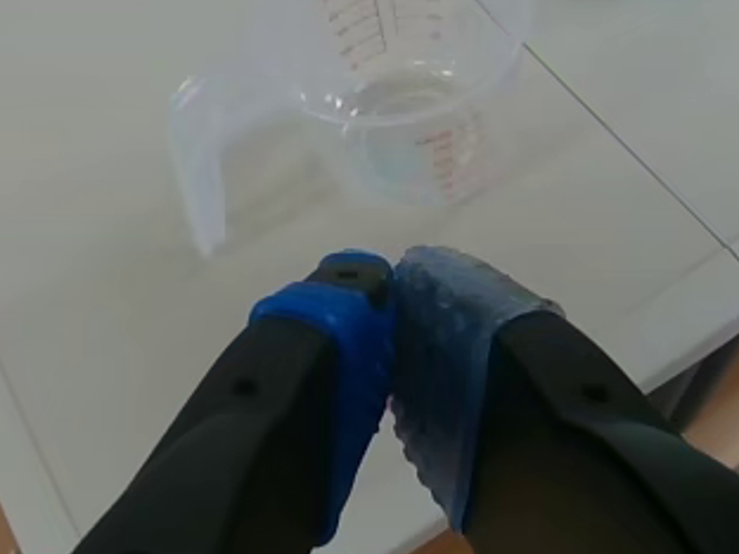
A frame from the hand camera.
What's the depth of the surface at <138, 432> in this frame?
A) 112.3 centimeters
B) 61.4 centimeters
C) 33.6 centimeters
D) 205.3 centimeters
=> C)
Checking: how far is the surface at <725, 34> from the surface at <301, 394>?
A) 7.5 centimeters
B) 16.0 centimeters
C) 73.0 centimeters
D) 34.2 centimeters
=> D)
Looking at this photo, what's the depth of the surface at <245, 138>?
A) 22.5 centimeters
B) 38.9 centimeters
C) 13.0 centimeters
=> B)
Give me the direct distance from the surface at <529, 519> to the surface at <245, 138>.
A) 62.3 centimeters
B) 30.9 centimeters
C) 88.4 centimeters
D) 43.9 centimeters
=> B)
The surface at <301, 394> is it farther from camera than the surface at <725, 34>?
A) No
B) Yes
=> A)
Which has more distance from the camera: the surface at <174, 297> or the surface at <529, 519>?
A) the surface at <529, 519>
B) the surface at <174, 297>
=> B)
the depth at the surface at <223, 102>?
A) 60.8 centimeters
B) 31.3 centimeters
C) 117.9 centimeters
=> B)
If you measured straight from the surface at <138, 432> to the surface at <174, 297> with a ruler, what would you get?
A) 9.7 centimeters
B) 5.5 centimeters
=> B)
